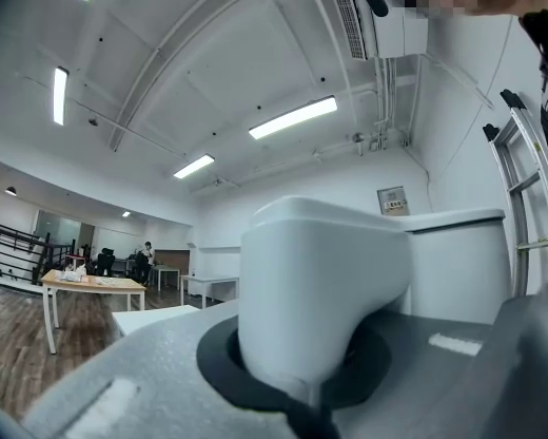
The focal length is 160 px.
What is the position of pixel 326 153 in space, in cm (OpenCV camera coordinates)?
(97.0, -124.0, 275.9)

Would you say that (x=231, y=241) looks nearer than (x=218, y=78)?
No

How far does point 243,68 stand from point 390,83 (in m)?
1.827

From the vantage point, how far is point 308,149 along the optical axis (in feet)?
9.004

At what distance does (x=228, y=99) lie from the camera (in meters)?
2.004

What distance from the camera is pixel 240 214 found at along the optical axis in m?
3.742

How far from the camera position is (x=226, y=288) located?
361.6 centimetres

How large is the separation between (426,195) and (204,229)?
16.491ft

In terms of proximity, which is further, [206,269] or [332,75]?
[206,269]

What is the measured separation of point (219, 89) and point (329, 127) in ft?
5.927

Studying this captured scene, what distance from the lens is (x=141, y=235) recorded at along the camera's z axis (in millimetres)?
5768

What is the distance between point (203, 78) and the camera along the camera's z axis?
1.642 metres

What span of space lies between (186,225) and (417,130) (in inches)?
224.20

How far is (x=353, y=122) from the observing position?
2153mm

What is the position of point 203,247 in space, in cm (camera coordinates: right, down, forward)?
(-193.1, 77.2, 420.8)

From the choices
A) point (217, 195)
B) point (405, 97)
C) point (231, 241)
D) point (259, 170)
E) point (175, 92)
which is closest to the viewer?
point (405, 97)

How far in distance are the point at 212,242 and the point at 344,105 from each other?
4105 mm

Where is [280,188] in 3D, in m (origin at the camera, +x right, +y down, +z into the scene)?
(0.142, -0.657, 3.307)

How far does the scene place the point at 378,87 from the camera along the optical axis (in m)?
1.349

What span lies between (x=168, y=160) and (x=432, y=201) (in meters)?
5.282

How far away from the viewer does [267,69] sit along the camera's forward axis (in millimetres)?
1559

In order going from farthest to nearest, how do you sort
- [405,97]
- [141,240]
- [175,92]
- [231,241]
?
[141,240], [231,241], [175,92], [405,97]

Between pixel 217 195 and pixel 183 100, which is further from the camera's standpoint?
pixel 217 195
